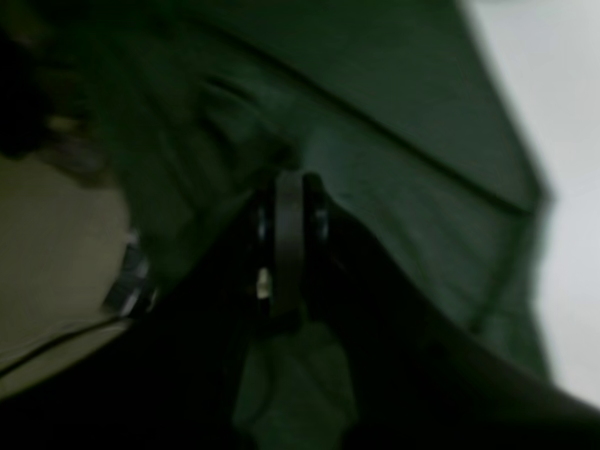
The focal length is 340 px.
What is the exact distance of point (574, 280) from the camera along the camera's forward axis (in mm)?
277

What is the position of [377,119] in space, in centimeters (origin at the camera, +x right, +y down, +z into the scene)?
(6.7, -9.1, 29.7)

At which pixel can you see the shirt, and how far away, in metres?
[395,125], 0.297 metres

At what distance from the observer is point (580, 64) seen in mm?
307

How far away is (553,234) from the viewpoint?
0.926 feet

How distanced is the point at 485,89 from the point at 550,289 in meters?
0.177

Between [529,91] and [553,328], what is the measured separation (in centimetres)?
20.1

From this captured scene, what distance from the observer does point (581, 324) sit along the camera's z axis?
0.891ft

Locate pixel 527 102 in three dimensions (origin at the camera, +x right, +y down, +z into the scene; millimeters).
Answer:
(198, -107, 299)

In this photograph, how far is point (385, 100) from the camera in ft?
0.981

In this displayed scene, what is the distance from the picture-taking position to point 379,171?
291 millimetres

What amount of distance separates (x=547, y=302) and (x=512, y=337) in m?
0.040

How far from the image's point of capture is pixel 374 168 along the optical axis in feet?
0.953

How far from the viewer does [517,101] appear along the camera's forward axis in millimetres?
299

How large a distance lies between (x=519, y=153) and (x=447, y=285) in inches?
5.10
